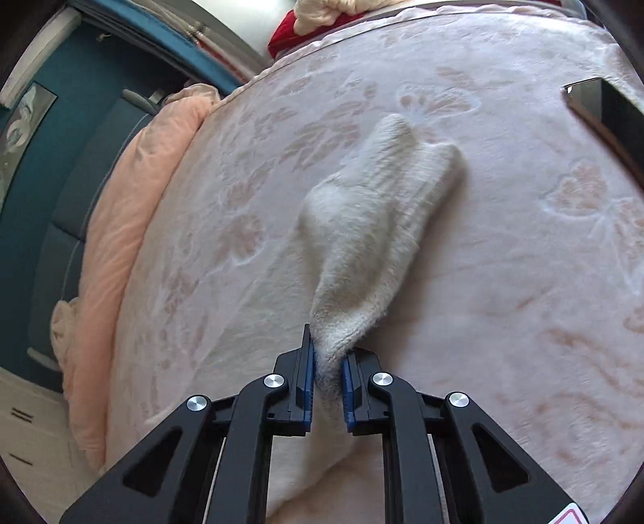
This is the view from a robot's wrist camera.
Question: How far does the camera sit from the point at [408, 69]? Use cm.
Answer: 19.2 cm.

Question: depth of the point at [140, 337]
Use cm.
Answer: Estimated at 37.2 cm.

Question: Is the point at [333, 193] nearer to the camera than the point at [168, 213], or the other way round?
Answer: The point at [333, 193], by the look of it.

